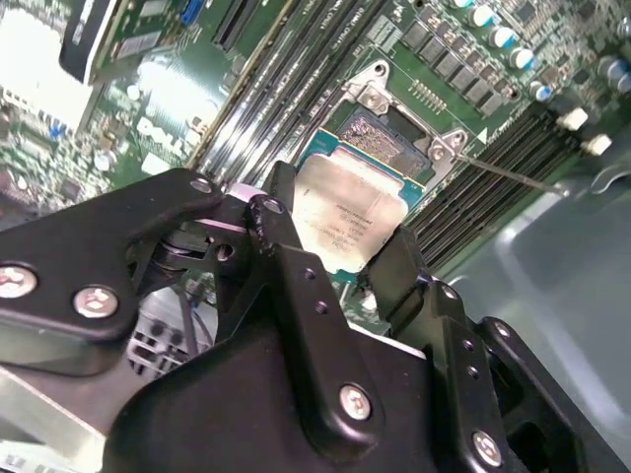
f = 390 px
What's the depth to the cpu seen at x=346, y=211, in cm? 14.6 centimetres
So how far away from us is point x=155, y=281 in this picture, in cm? 9.8 centimetres
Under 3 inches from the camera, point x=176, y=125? no
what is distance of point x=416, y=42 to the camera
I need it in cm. 18.0 centimetres
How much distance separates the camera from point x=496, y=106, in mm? 193 millimetres
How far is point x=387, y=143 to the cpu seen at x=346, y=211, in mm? 78 millimetres
